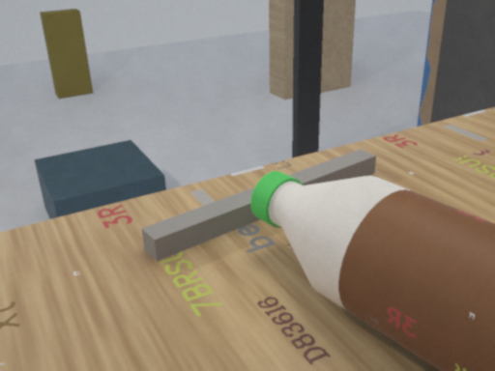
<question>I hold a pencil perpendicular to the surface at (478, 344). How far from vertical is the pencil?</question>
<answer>about 75 degrees</answer>
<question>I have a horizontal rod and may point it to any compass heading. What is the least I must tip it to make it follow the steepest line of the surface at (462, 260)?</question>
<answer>about 32 degrees</answer>
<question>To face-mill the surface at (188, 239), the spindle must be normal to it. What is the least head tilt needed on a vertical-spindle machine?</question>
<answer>about 90 degrees</answer>
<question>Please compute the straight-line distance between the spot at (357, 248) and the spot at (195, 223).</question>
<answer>about 0.12 metres</answer>
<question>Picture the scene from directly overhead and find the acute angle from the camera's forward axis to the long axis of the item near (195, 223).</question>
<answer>about 54 degrees</answer>
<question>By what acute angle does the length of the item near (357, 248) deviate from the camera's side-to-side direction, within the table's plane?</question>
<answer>about 50 degrees</answer>
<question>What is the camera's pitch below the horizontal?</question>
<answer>about 27 degrees</answer>
